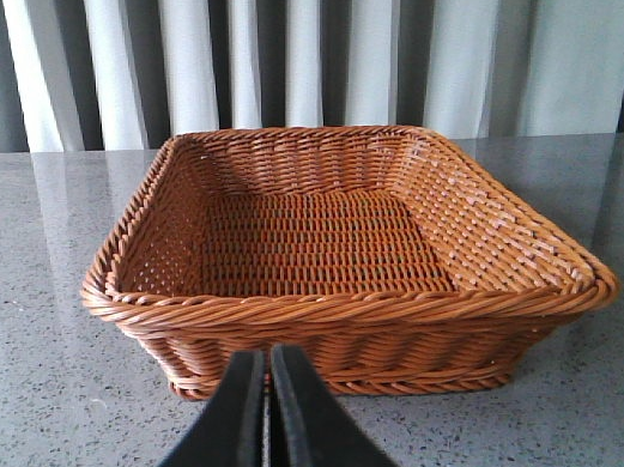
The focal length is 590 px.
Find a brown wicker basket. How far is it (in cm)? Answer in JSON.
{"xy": [364, 246], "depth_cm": 44.5}
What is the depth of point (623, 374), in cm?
31.3
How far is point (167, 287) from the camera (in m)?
0.346
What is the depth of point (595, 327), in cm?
35.5
